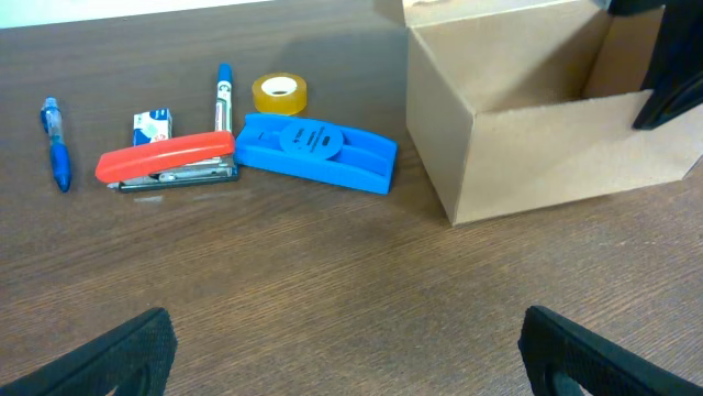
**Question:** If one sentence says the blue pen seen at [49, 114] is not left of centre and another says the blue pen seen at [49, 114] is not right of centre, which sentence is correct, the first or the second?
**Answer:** the second

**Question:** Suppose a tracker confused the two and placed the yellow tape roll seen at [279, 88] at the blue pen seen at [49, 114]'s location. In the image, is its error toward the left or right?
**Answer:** left

